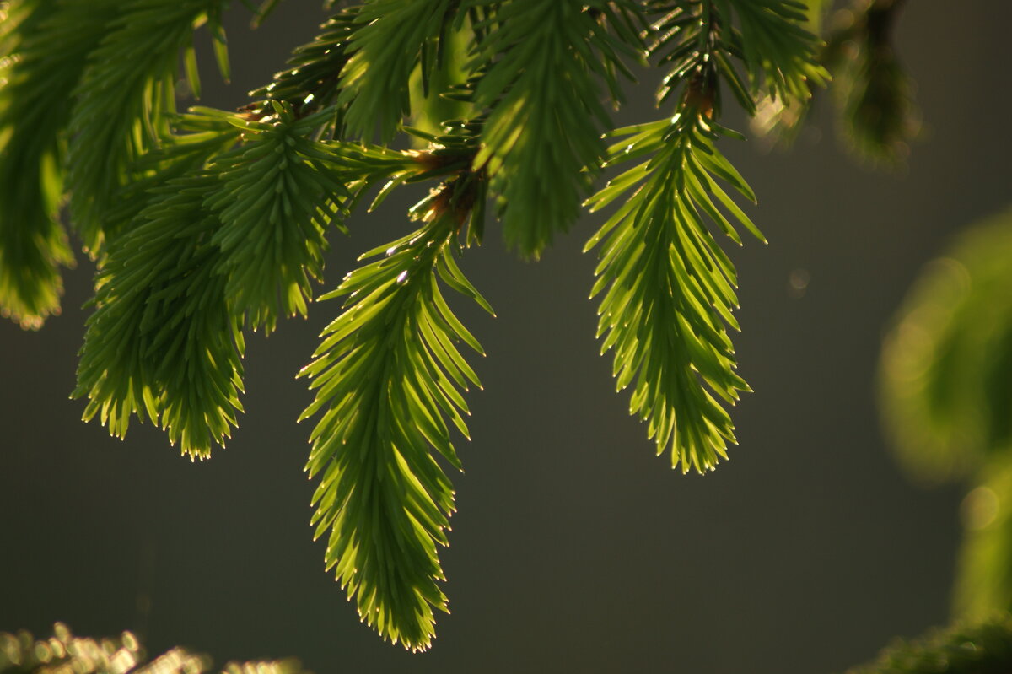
Prompt: how much deeper in the frame is point (373, 517) than point (548, 68)
In inches, please. No need to be exact.
Response: Approximately 1 inch

Prompt: how much deeper in the frame is point (725, 313) than point (250, 249)
In inches, please. No need to be exact.
Response: Approximately 1 inch

Prompt: Please give distance of point (373, 517) from point (548, 68). In inches, please. No need to be exact.
Response: Approximately 3 inches

Prompt: Now find how far point (725, 313) is from point (250, 249). In inches, please. No need to be exact.
Response: Approximately 3 inches

Prompt: Need depth of the fir sprig seen at (394, 421) from the camera. In inches, please. No need to be exact.
Response: Approximately 7 inches

